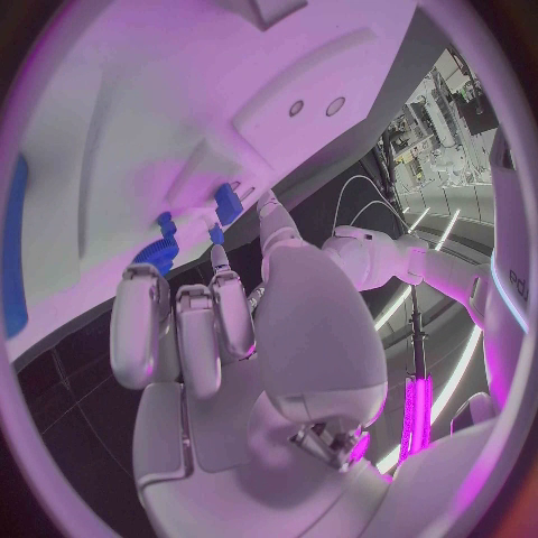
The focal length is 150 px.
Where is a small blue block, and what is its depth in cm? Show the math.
Pixel: (229, 203)
Endpoints: (216, 209), (240, 201)
Apparent span = √((240 − 216)² + (209 − 201)²) = 25 px
Real span ≈ 2.1 cm
Depth = focal length × real span ÷ apparent span = 150 × 2.1 ÷ 25 = 12.6 cm
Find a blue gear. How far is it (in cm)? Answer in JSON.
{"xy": [155, 252], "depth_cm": 12.9}
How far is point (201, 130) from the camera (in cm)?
6.1
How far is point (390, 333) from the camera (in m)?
2.463
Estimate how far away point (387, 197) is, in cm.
46.4
